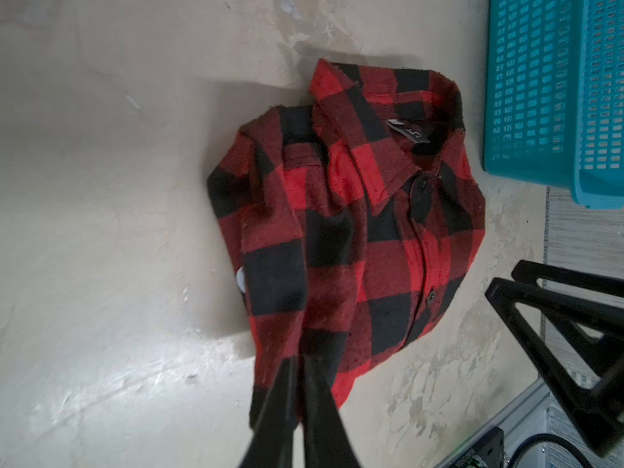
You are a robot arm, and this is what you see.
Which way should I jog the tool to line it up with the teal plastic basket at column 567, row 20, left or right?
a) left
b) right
b

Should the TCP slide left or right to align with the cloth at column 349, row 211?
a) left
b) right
b

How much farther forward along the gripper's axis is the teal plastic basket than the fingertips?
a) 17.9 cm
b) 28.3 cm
b

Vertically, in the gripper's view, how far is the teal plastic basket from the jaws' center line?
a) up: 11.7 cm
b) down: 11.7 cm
a

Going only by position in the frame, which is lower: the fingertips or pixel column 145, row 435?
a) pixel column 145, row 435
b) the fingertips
a

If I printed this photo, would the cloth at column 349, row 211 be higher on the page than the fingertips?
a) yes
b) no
a

